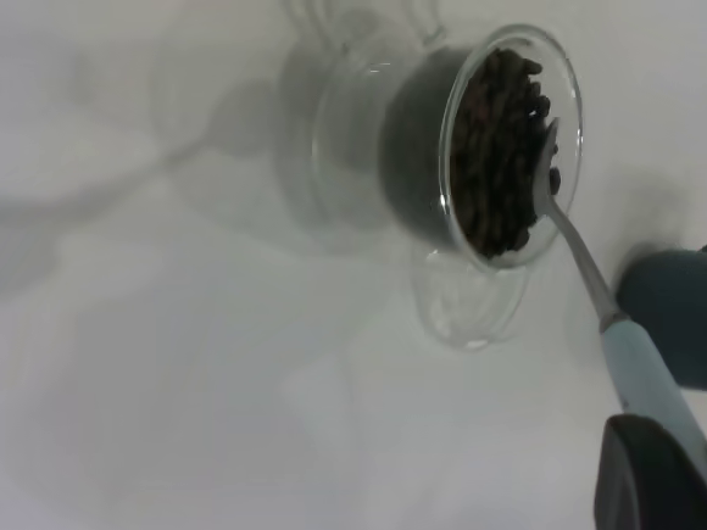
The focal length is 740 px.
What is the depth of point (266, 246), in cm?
30.4
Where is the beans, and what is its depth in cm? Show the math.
Position in the image: (488, 160)
Opposite edges: (484, 256), (509, 49)
Size in pixels = sqrt((509 - 484)**2 + (256 - 49)**2) = 209 px
True size ~ 7.5 cm
Distance from the camera = focal length * true size / size in pixels = 740 * 7.5 / 209 = 26.6 cm
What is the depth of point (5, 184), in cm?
23.3
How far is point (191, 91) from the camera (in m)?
0.271
